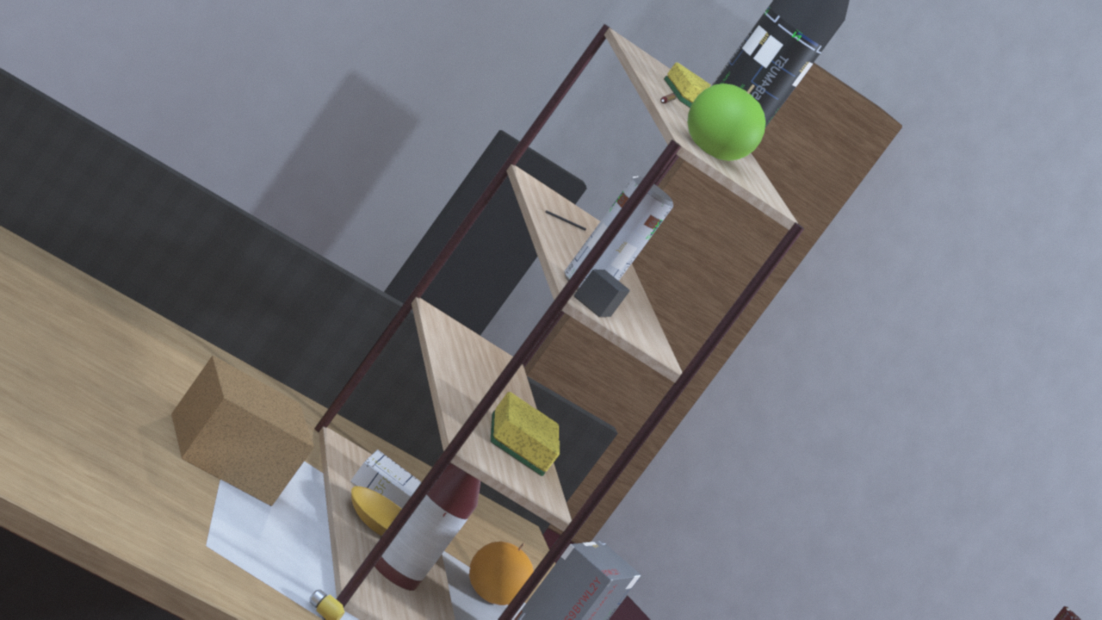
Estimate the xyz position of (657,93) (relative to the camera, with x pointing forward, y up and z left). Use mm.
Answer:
(3039, 239, -117)

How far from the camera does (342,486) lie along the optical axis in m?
3.25

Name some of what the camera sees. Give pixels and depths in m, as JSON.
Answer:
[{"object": "block", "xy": [601, 293], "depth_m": 2.883}, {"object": "box", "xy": [386, 479], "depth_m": 3.273}]

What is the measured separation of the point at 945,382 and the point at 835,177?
0.56 meters

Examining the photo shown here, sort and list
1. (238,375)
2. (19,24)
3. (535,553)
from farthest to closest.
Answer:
(19,24) > (535,553) > (238,375)

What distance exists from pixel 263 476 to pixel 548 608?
1.145 ft

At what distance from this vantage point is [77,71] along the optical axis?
234.53 inches

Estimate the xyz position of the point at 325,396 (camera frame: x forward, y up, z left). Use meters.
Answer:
(3.496, -0.110, 0.287)

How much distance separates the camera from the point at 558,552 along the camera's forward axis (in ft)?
9.63

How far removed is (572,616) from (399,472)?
36.5cm

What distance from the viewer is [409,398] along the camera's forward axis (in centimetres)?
352.3

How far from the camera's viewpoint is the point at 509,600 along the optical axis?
10.599ft

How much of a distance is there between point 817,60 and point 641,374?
2.778ft

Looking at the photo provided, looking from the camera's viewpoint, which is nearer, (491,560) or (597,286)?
(597,286)

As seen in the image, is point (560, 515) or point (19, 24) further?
point (19, 24)

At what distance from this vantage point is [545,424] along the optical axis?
10.110ft

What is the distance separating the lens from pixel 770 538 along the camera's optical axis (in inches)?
246.88

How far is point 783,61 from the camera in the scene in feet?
9.75
